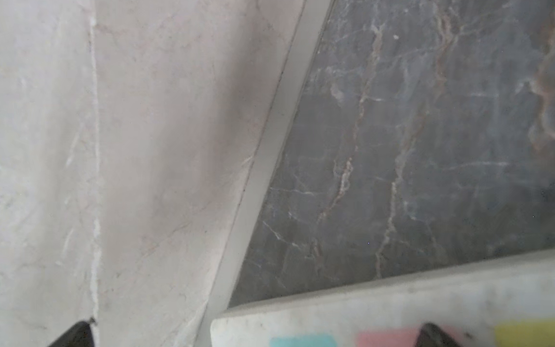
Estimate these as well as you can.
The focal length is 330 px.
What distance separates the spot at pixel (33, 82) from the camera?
12.1 centimeters.
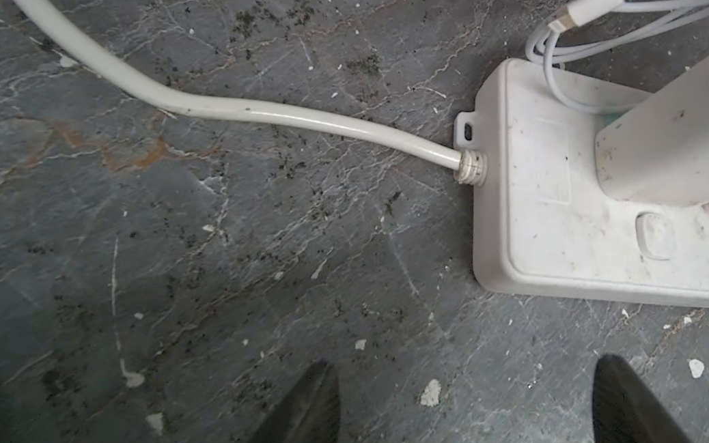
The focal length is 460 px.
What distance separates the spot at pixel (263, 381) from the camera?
15.4 centimeters.
